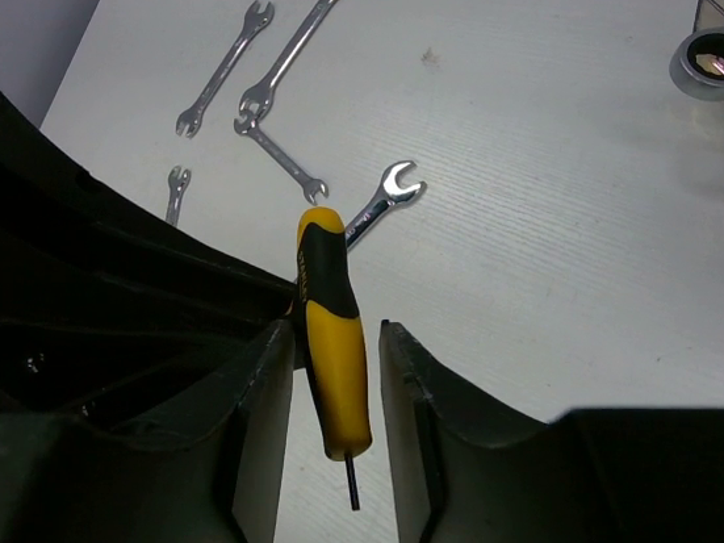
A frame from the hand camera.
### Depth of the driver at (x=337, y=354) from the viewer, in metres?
0.131 metres, roughly.

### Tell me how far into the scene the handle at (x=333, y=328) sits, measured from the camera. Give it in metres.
Around 0.135 metres.

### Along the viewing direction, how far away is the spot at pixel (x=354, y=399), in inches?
Around 5.0 inches.

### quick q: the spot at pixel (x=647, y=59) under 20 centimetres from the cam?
Nope.

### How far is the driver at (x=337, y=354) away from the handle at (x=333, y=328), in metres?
0.007 metres or so.

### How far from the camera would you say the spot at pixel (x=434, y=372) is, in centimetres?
Roughly 10.2 centimetres from the viewpoint.

